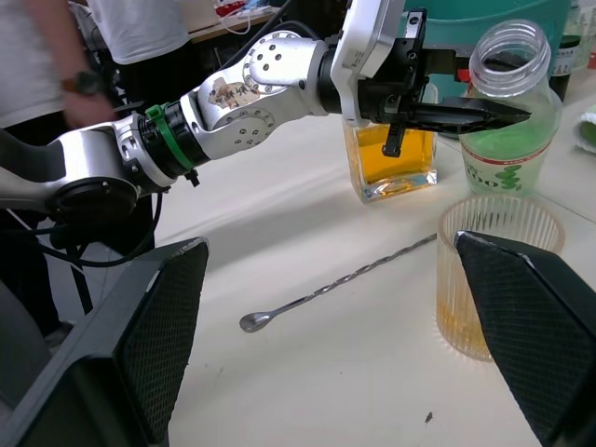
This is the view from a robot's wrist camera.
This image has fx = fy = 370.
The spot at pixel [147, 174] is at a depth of 0.309 meters.
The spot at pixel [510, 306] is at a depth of 0.078 meters.
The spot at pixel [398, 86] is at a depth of 0.248 meters.
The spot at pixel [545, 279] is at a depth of 0.068 meters.
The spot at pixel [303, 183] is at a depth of 0.469 meters.
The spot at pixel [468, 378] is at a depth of 0.239 meters.
